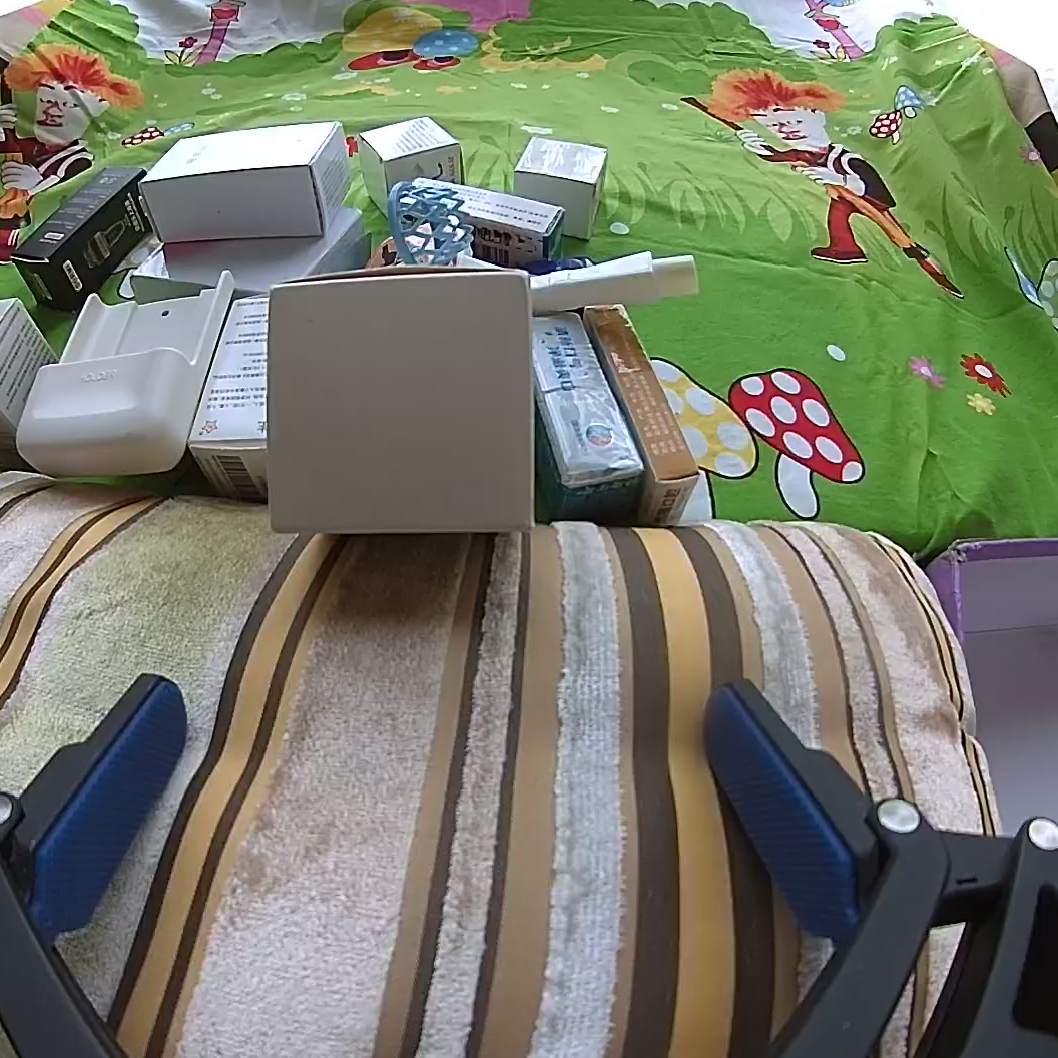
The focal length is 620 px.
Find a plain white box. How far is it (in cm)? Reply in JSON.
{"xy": [399, 373], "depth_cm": 11.3}
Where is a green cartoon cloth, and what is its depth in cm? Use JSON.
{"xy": [906, 346], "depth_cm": 23.8}
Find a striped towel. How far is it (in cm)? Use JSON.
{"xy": [438, 906], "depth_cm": 7.3}
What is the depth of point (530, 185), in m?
0.263
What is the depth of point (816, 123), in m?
0.354
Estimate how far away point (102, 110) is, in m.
0.383
